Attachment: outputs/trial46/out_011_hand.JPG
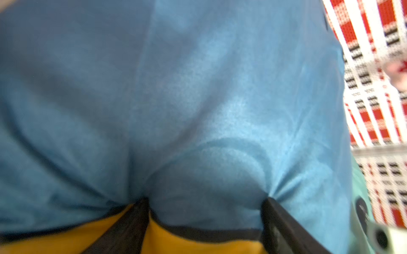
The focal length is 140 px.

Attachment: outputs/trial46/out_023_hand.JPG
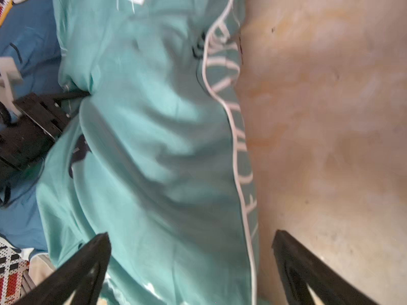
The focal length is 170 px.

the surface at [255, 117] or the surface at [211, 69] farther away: the surface at [255, 117]
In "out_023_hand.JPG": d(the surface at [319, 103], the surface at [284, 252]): 12.5 cm
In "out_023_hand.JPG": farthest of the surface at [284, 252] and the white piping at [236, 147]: the white piping at [236, 147]
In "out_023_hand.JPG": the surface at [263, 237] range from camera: 17.1 cm
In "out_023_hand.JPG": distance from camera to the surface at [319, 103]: 15.8 cm
